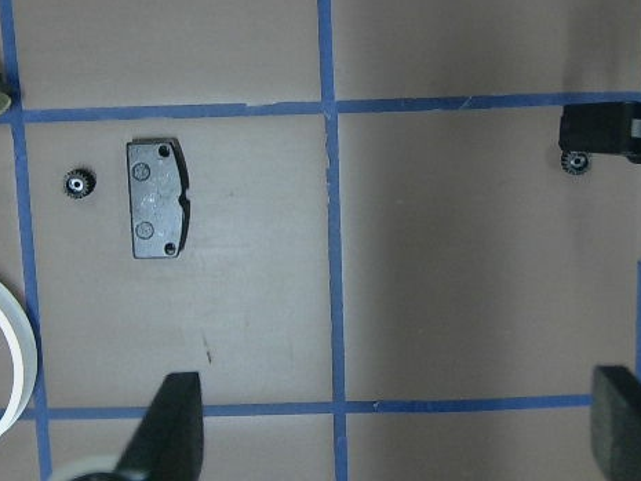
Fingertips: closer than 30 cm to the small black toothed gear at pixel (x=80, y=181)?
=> no
